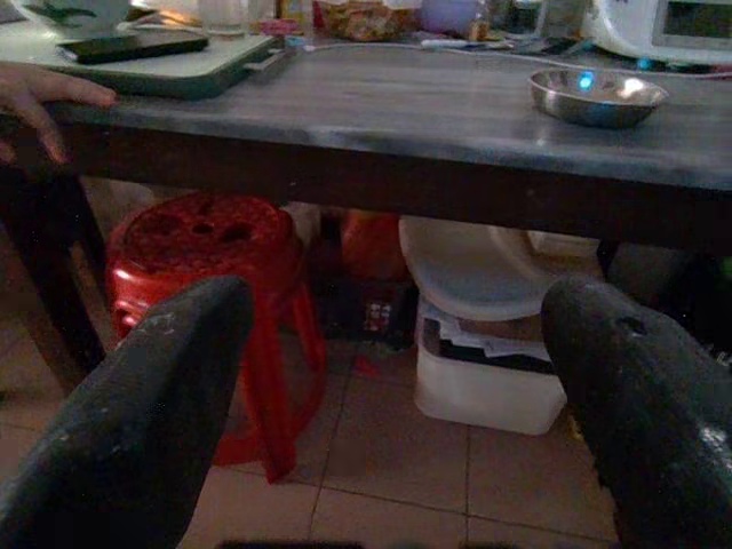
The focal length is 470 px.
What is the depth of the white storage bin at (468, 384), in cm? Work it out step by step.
True size ≈ 29.9 cm
Edge pixels: (417, 361), (551, 423)
Apparent size = sqrt((551 - 417)^2 + (423 - 361)^2) = 148 px
Distance = focal length * true size / apparent size = 470 * 29.9 / 148 = 95.0 cm
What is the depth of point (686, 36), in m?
0.664
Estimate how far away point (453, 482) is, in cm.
88.5
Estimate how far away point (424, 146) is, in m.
0.402
